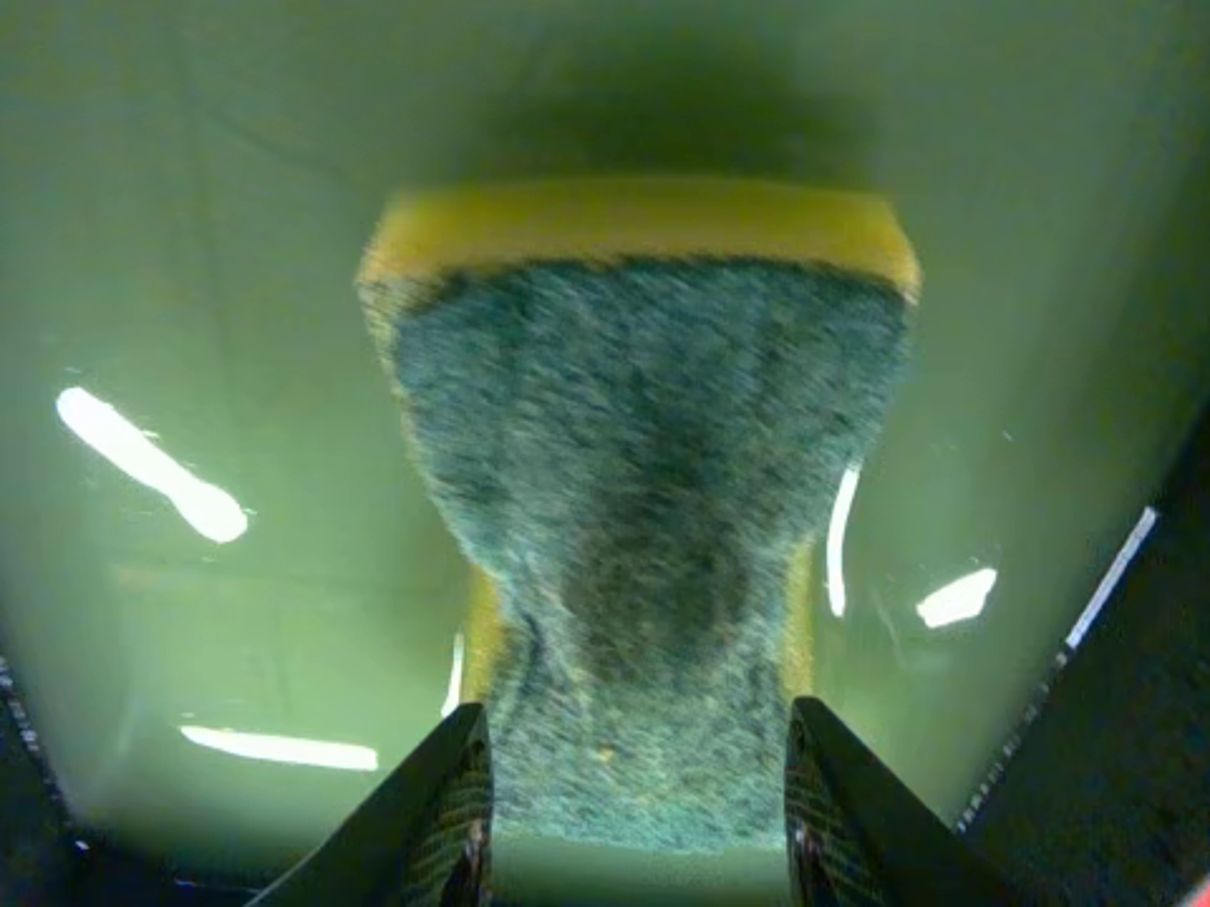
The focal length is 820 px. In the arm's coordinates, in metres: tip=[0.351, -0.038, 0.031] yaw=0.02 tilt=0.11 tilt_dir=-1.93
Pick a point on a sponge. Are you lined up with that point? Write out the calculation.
Sponge: pixel (639, 328)
Spot straight below the gripper: (645, 671)
Gap right in the image: about -0.001 m
Gap up in the image: about 0.047 m
Image right, in the arm's axes = (cos(yaw), sin(yaw)) = (cos(0.02), sin(0.02)) = (1.000, 0.020)
Image up, in the arm's axes = (-sin(yaw), cos(yaw)) = (-0.020, 1.000)
Move = gap right * image right + gap up * image up = -0.001 * (1.000, 0.020) + 0.047 * (-0.020, 1.000) = (-0.002, 0.047) m
Goal = tip + move = (0.351, -0.038) + (-0.002, 0.047) = (0.349, 0.009) m
Length of the move = sqrt((-0.002)^2 + 0.047^2) = 0.047 m
Lined up (within 0.02 m)? 0.047 >= 0.02, so no
